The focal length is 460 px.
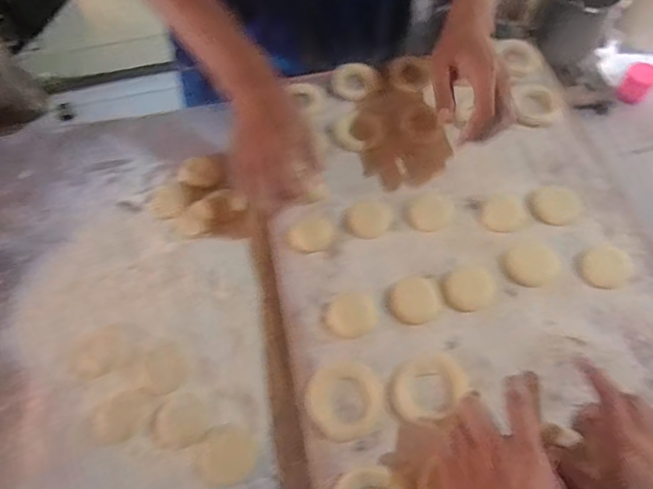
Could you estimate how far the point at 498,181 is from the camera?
1.799ft

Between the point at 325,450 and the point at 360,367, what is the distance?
0.08 metres

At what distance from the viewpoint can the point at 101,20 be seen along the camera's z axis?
2.17m

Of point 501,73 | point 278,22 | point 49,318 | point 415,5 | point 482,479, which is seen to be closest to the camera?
point 482,479

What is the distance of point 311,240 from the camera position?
0.52m

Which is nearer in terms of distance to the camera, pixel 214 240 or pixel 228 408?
pixel 228 408

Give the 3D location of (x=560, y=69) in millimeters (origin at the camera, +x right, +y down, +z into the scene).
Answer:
(925, -691, 1746)

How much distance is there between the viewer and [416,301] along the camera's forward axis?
0.47 meters

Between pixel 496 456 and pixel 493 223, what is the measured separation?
26.8 cm

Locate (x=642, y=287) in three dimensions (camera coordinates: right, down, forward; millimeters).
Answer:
(339, 46, 474)

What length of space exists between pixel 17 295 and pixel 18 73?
1.55 meters

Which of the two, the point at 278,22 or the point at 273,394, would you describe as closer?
the point at 273,394

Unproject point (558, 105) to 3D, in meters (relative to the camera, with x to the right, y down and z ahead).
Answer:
(0.312, -0.188, 0.596)

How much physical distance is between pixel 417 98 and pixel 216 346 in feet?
1.32

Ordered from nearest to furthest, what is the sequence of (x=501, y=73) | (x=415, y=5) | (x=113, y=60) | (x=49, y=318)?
(x=501, y=73) → (x=49, y=318) → (x=415, y=5) → (x=113, y=60)

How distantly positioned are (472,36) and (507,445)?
0.40 m

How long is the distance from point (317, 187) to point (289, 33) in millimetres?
229

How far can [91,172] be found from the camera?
0.63 metres

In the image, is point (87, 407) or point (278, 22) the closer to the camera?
point (87, 407)

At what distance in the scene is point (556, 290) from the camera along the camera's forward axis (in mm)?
476

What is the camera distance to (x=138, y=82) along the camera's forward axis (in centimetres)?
211.4

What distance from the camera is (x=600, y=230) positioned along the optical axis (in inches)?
19.98

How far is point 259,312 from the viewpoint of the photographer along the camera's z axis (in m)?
0.52
